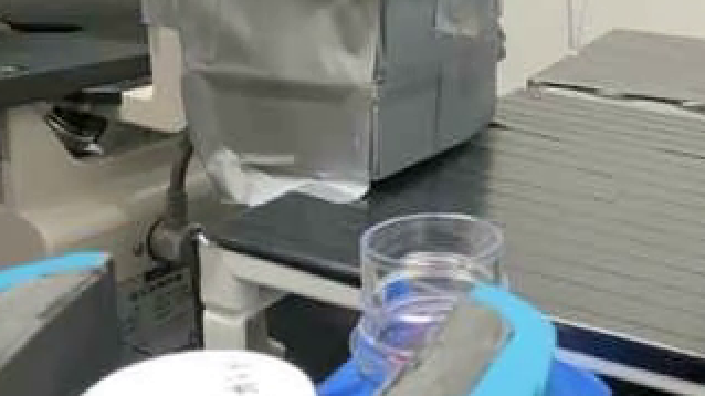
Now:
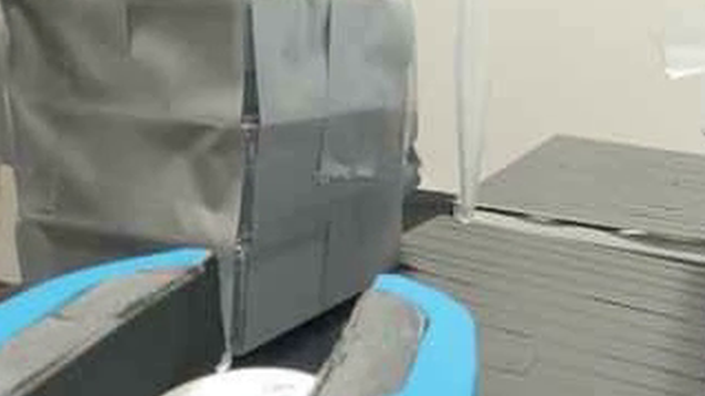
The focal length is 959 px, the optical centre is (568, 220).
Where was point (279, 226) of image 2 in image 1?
[404, 72]
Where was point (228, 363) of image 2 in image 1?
[366, 187]
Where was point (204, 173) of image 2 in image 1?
[344, 23]
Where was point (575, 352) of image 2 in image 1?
[654, 189]
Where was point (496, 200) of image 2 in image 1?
[571, 78]
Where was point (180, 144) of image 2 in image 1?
out of view
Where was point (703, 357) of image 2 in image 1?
out of view
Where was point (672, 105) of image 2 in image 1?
out of view
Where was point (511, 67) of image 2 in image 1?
out of view
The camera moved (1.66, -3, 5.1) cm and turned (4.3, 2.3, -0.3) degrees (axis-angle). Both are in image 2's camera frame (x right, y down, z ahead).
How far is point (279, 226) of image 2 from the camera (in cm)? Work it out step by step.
Match in image 1: (404, 72)
Lens distortion: small
With the camera's turn undone = (404, 72) rotated by (-4.3, -2.3, 0.3) degrees = (366, 143)
Parallax in x = 366 - 279 = 87 px
Pixels from centre = 366 - 568 = -202 px
Depth = (focal length × move right - pixels from centre × move ahead) / parallax = (959 × 1.66 - (-202) × 5.1) / 87 = (1591.94 - (-1030.2)) / 87 = 2622.14 / 87 = 30.1 cm
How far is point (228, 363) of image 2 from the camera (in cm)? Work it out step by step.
Match in image 1: (366, 187)
Lens distortion: small
With the camera's turn undone = (366, 187) rotated by (-4.3, -2.3, 0.3) degrees = (325, 258)
Parallax in y = 258 - 363 = -105 px
Pixels from centre = 258 - 220 = 38 px
Depth = (focal length × move down - pixels from centre × move ahead) / parallax = (959 × (-3) - 38 × 5.1) / (-105) = (-2877 - 193.8) / (-105) = -3070.8 / (-105) = 29.2 cm
